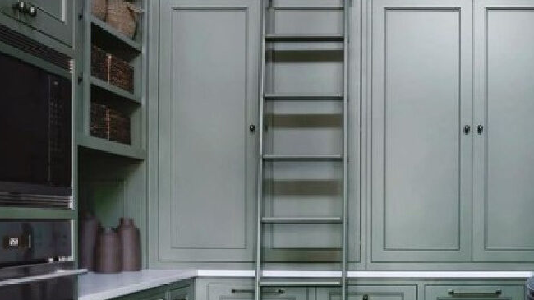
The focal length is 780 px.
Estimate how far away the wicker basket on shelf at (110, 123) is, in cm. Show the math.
Edges: (92, 102), (130, 144)
Physical span ≈ 24.1 cm
Span in pixels = sqrt((130 - 92)^2 + (144 - 102)^2) = 57 px
Distance = focal length * physical span / span in pixels = 780 * 24.1 / 57 = 329.8 cm
